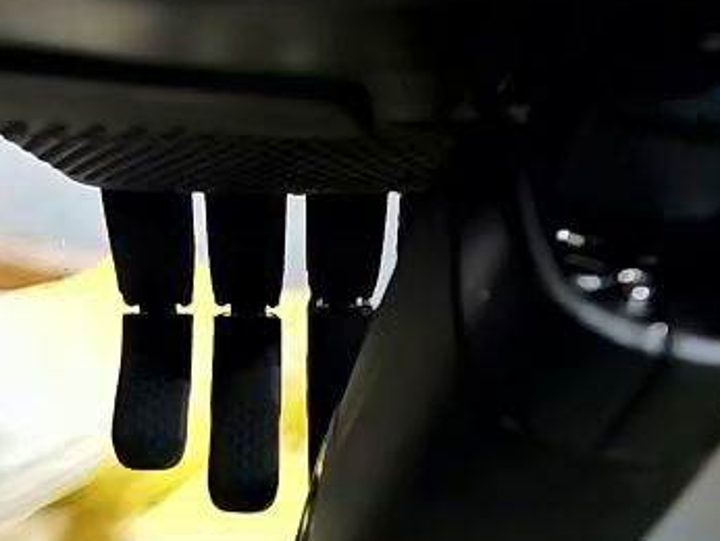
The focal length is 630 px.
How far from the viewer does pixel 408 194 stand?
82 mm

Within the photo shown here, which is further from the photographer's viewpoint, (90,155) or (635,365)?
(90,155)

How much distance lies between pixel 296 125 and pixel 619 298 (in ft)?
0.108

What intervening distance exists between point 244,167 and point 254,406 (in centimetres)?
7.2

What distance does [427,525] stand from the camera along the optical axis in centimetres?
5.9

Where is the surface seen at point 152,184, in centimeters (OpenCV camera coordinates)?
(-2.8, -1.2, 8.6)

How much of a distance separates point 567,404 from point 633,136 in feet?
0.073

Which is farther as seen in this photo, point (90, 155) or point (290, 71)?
point (90, 155)

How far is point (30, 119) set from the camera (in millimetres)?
65

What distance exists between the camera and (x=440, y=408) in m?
0.054

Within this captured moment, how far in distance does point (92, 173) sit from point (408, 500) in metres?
0.059

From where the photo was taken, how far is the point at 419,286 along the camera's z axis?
58 mm

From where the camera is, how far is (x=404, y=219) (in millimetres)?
74

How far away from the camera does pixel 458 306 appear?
5.3 centimetres

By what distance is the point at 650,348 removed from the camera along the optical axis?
0.047 meters

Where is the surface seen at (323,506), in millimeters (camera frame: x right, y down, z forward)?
(-4, 28, 72)

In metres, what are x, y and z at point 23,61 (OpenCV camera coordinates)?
(-0.029, -0.018, 0.055)

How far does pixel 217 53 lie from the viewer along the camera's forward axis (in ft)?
0.178

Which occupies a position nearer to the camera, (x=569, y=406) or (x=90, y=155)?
(x=569, y=406)

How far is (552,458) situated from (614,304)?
1.4cm
